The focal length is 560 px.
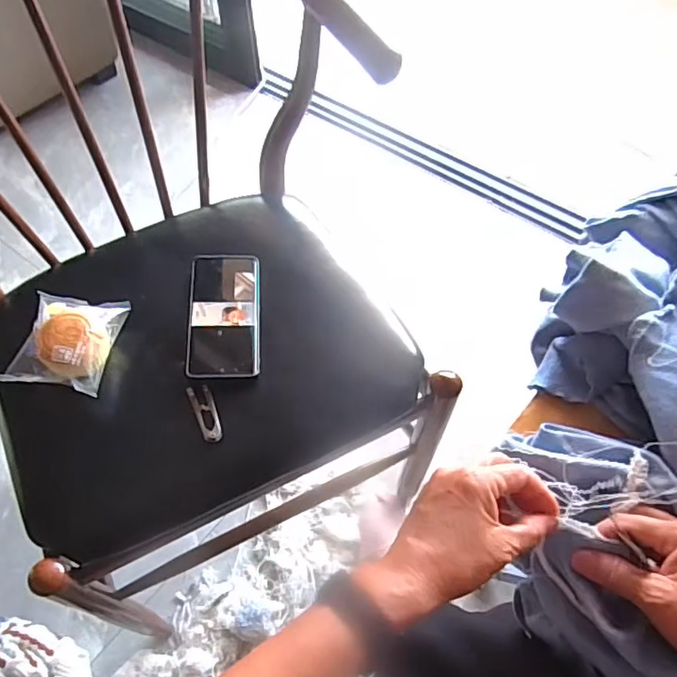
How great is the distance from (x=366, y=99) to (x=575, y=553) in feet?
4.241

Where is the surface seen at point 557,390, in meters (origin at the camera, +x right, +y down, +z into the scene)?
(0.181, 0.049, 0.479)

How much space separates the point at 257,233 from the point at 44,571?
432mm

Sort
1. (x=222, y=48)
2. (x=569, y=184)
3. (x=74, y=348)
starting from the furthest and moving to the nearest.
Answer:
(x=222, y=48) > (x=569, y=184) > (x=74, y=348)

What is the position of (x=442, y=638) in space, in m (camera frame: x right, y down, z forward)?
(0.081, 0.237, 0.407)

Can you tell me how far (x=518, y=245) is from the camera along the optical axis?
1.052 metres

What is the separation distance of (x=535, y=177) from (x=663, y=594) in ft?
3.529

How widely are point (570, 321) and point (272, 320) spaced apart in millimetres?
293

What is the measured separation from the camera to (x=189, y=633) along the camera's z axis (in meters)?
0.761

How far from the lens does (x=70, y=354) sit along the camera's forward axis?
1.756 ft

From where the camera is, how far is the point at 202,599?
0.796m

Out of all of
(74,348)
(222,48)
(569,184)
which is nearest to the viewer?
(74,348)

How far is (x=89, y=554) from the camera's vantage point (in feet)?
1.663

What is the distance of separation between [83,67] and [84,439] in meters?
1.143

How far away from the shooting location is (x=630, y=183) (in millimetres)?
1213

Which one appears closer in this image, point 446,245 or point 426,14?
point 446,245

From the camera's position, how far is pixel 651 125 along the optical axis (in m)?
1.316

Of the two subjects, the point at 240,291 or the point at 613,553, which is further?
the point at 240,291

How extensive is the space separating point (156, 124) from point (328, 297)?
0.981 meters

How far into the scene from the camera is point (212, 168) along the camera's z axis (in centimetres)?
148.2

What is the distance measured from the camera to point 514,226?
3.539ft

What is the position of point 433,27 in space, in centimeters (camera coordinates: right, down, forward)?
(22.1, -72.6, 152.8)

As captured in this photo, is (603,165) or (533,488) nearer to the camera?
(533,488)
